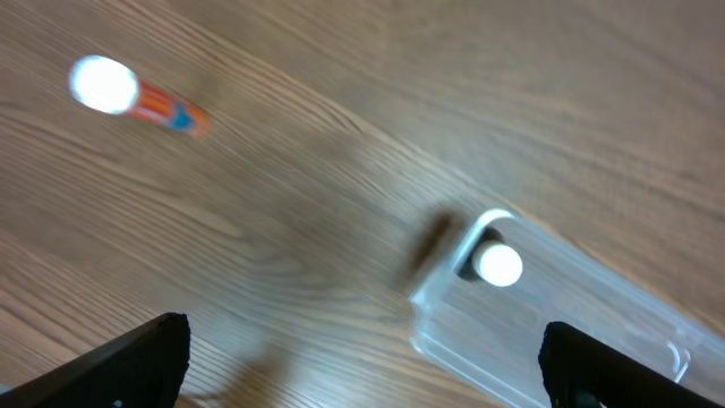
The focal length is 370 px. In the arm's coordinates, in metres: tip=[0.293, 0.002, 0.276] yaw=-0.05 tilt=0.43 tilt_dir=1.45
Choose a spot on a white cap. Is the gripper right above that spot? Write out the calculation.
White cap: at (104, 83)
Going straight down, the gripper lands at: (353, 231)
Error right in the picture ~ -0.160 m
Error up in the picture ~ 0.105 m
Picture right, in the arm's axes = (cos(yaw), sin(yaw)) = (cos(-0.05), sin(-0.05)) = (0.999, -0.050)
Picture up, in the arm's axes = (-sin(yaw), cos(yaw)) = (0.050, 0.999)
Move = error right * picture right + error up * picture up = -0.160 * (0.999, -0.050) + 0.105 * (0.050, 0.999) = (-0.155, 0.113) m
Target = tip + move = (0.293, 0.002) + (-0.155, 0.113) = (0.138, 0.115) m
Distance to move = sqrt((-0.155)**2 + 0.113**2) = 0.192 m
Lined up (within 0.02 m)? 0.192 >= 0.02, so no
